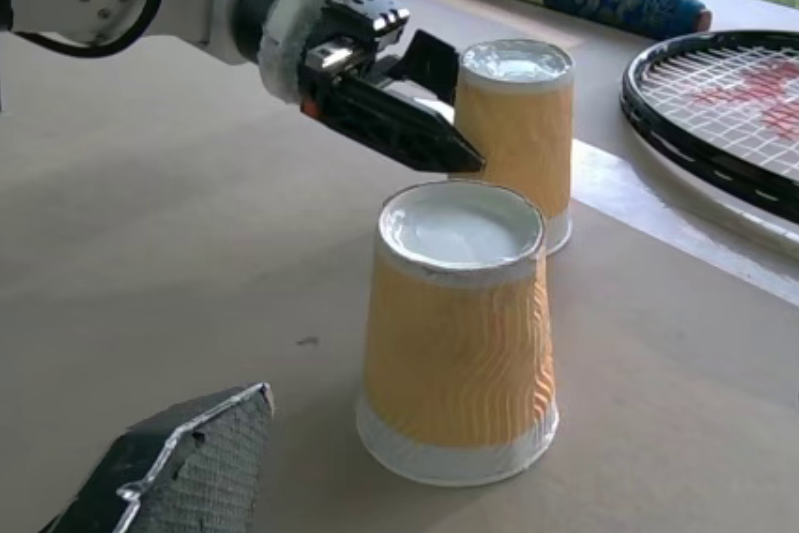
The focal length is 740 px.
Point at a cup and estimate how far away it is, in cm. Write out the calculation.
Location: (456, 410)
Edge pixels: (457, 181), (457, 485)
Apparent size = 485 - 181 = 304 px
Actual size ~ 10.4 cm
Distance = focal length * actual size / apparent size = 740 * 10.4 / 304 = 25.3 cm
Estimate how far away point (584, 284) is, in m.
0.348
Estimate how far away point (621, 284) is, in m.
0.349
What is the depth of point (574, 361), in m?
0.306
